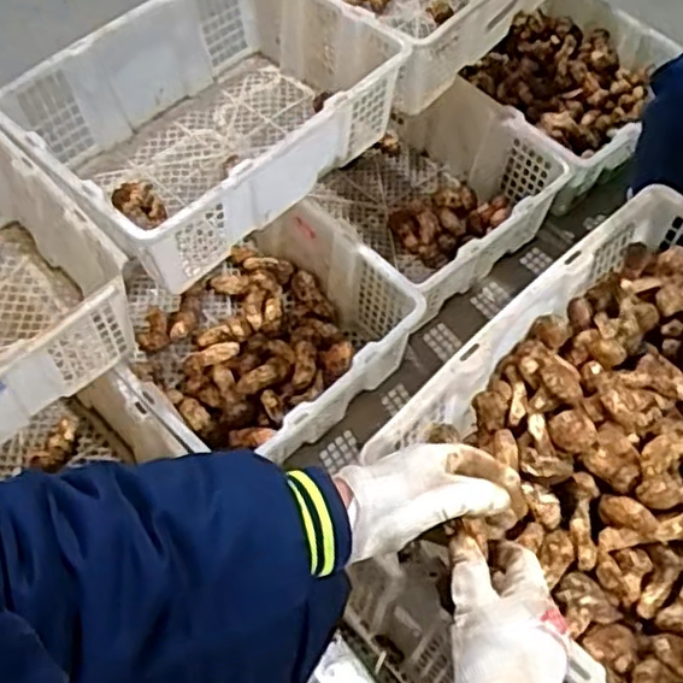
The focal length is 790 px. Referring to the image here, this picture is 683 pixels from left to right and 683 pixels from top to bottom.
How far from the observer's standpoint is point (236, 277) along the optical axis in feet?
4.097

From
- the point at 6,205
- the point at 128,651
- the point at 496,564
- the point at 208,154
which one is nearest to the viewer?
the point at 128,651

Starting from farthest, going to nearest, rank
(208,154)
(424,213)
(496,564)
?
(424,213)
(208,154)
(496,564)

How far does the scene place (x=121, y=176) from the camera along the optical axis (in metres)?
1.146

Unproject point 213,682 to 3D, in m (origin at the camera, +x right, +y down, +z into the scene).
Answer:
(-0.080, 0.212, 0.509)

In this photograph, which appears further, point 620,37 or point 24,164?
point 620,37

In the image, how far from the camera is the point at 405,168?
1.422 meters

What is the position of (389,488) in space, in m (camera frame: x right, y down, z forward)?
(0.033, 0.099, 0.546)

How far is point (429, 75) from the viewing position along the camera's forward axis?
1191 mm

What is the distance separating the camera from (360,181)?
1419mm

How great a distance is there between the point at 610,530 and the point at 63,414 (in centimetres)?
75.4

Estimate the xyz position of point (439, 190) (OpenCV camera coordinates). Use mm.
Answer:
(169, -262, 1358)

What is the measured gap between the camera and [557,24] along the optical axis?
1426mm

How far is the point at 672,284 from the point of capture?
882 mm

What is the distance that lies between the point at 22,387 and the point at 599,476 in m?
0.611

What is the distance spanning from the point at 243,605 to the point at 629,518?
38.7cm

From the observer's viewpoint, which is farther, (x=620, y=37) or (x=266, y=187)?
(x=620, y=37)

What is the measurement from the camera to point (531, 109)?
1337 millimetres

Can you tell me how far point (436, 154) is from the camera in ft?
4.712

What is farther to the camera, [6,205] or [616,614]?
[6,205]

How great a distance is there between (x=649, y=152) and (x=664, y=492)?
39.2cm

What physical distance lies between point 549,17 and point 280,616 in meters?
1.269

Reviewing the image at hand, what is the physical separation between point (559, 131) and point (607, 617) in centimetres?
82.2
